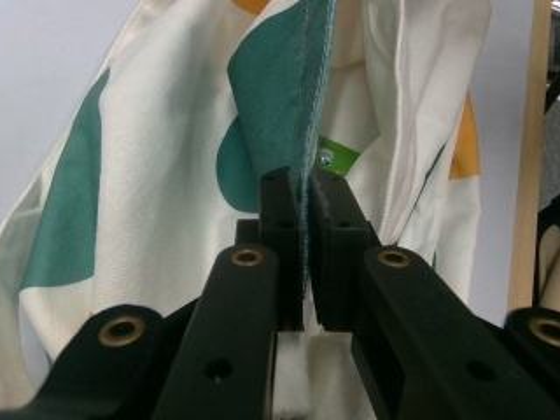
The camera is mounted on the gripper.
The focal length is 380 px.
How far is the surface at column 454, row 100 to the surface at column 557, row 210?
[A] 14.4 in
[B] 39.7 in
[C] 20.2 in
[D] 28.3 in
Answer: A
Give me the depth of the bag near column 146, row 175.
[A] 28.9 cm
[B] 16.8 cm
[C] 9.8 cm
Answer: B
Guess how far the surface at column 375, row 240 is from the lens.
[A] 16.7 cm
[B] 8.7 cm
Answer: B
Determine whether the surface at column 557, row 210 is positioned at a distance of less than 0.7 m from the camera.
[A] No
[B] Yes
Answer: B
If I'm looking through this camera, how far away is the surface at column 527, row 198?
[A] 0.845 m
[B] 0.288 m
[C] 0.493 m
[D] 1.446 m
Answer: B
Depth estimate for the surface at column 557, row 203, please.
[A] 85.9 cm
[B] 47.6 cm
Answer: B
